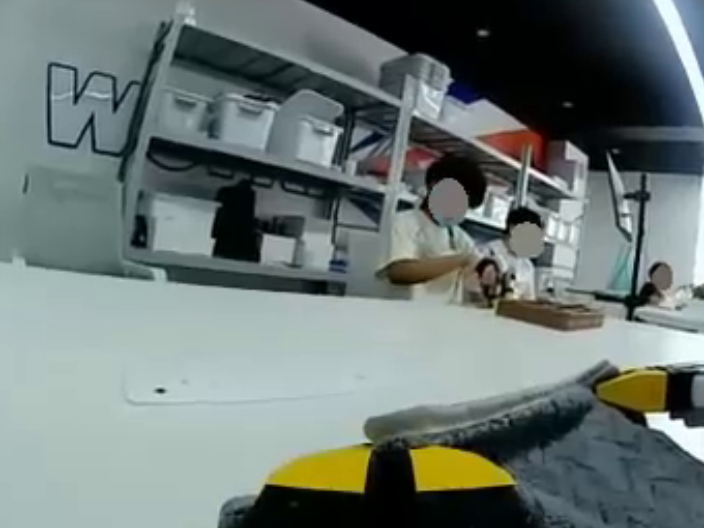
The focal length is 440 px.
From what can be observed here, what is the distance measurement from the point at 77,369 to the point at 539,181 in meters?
4.264

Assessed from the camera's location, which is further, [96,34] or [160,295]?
[96,34]

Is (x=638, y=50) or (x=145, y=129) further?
(x=638, y=50)

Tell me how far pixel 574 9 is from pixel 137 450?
3.494 metres

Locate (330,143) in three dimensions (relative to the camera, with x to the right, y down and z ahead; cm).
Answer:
(-12.4, -65.5, 233.4)

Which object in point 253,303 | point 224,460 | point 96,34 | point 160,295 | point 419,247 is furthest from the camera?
point 96,34

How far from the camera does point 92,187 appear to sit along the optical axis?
1.577m

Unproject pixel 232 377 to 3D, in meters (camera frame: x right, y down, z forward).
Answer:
(-0.120, 0.114, 0.418)

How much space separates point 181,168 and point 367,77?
1.632 metres

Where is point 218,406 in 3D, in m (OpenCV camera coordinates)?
(-0.112, 0.118, 0.338)

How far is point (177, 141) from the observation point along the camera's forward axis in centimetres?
187.2

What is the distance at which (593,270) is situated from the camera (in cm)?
527.4

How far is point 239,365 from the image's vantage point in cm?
45.6

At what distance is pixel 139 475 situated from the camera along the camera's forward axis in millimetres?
212

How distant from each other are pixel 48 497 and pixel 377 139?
10.705ft

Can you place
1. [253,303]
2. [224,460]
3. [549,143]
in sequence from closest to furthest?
[224,460] < [253,303] < [549,143]

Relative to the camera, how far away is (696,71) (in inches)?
86.36

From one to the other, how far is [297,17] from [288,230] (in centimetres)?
154.2

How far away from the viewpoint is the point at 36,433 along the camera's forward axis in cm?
21.2

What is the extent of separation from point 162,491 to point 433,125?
296.9cm

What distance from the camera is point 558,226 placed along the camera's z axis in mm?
4295

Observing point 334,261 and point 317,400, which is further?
point 334,261

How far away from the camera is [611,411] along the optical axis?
0.722 feet
